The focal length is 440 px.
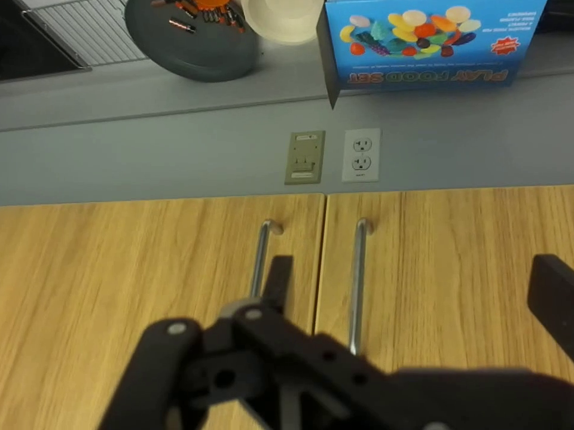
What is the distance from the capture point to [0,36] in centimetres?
102.6

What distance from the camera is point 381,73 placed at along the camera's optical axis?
27.08 inches

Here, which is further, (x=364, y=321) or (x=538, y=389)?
(x=364, y=321)

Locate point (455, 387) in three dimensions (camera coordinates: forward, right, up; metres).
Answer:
(0.088, 0.035, -0.036)

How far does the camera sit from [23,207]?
1.637 feet

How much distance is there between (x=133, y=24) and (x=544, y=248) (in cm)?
84.9

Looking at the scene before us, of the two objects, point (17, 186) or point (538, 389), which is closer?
point (538, 389)

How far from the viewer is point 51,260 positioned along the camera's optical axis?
45.5 cm

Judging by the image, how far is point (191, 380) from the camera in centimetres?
10.3

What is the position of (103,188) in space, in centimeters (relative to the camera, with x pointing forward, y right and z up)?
(99.4, -39.7, 5.8)

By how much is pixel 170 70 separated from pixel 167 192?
10.44 inches

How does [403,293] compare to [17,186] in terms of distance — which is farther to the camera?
[17,186]

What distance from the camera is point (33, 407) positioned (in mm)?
392

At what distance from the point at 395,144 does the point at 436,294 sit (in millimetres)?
504

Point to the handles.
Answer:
[360,287]

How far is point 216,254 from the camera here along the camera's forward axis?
389 mm

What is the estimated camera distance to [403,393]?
0.076 metres

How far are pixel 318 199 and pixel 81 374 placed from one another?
0.821 feet
